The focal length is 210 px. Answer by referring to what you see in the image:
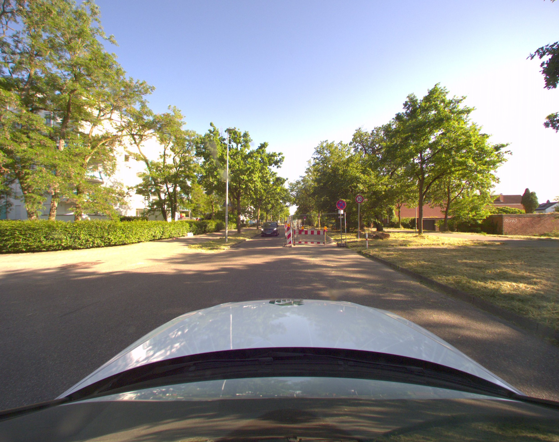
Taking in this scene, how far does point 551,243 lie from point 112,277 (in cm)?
2152

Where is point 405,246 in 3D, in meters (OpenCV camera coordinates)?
(7.12, 1.52, 12.15)

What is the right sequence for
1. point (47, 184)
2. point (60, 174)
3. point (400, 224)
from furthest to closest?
point (400, 224) > point (60, 174) > point (47, 184)

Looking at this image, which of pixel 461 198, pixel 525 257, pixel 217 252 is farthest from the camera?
pixel 461 198

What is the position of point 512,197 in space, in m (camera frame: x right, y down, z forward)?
(62.62, -6.05, 57.11)

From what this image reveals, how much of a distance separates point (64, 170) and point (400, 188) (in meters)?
23.8

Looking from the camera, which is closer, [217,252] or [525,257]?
[525,257]

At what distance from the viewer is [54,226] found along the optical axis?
1069cm

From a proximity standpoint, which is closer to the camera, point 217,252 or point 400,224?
point 217,252

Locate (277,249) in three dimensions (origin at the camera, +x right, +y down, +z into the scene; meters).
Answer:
(-0.31, 1.65, 11.61)

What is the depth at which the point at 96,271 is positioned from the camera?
7.21 metres

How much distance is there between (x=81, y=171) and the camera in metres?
14.9

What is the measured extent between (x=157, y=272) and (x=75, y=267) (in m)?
3.57

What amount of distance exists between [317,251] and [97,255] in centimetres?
1081

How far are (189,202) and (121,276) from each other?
23.1 metres

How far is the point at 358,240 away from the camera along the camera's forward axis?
14.1 metres

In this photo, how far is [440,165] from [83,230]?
80.3 ft

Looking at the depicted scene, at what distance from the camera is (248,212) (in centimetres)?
5398

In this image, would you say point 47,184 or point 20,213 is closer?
point 47,184

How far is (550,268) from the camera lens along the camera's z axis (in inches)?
216

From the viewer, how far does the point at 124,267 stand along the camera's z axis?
784 centimetres

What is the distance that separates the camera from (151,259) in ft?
30.4

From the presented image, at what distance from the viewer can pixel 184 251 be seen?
1151cm
